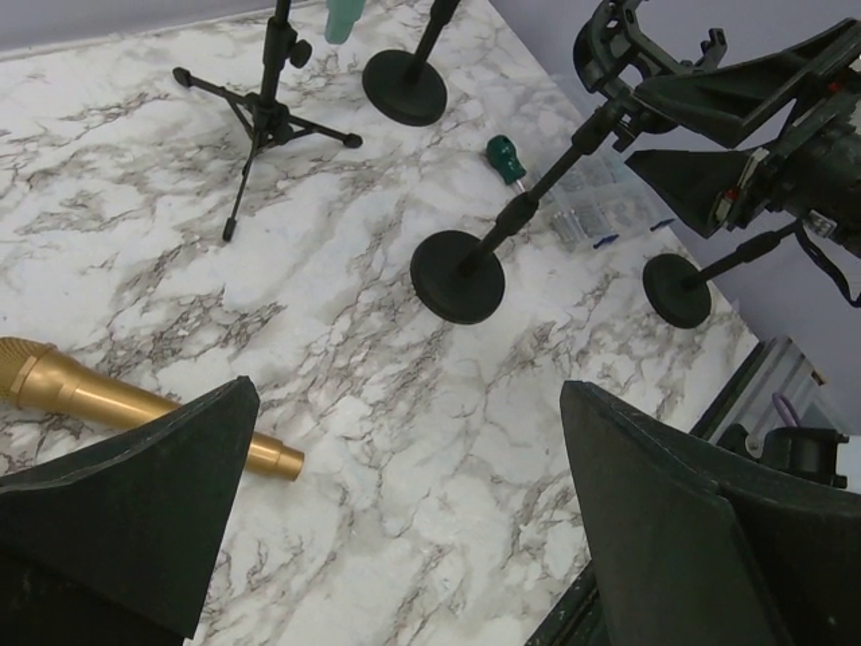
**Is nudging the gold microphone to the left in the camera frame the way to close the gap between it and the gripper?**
no

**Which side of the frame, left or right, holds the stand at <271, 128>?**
left

